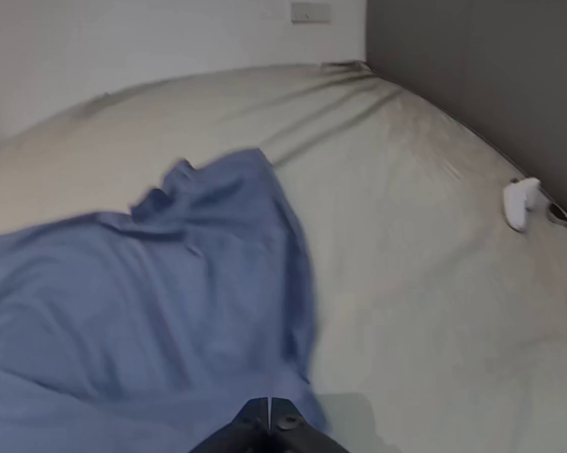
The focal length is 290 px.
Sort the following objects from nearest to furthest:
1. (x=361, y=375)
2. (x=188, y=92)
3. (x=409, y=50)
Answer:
(x=361, y=375) < (x=409, y=50) < (x=188, y=92)

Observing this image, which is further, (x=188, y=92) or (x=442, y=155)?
(x=188, y=92)

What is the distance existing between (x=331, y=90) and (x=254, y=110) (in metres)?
0.29

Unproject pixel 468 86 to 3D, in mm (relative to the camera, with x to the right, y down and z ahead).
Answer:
(434, -354, 545)

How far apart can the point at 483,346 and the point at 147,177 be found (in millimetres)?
553

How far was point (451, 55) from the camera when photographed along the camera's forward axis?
571 mm

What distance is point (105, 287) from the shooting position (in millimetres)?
275

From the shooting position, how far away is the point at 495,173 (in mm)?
451

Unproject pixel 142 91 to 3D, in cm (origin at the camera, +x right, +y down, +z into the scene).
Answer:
(-63.6, -65.7, 115.0)

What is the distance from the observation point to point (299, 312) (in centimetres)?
24.4

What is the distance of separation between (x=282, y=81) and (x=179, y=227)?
867mm

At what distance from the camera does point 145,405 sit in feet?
0.62

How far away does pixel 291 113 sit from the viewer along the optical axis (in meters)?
0.67

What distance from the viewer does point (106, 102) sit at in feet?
3.75

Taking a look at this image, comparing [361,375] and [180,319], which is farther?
[180,319]

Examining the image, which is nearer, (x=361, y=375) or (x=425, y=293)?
(x=361, y=375)

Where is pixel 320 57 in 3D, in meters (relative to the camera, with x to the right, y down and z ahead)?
(0.169, -0.790, 1.188)

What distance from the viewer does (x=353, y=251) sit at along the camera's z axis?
309mm

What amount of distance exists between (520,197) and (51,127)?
71.76 inches

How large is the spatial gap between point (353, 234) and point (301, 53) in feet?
3.81

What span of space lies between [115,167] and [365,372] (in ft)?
1.97

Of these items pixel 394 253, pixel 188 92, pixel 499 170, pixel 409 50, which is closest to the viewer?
pixel 394 253

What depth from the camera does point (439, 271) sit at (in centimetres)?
28.0
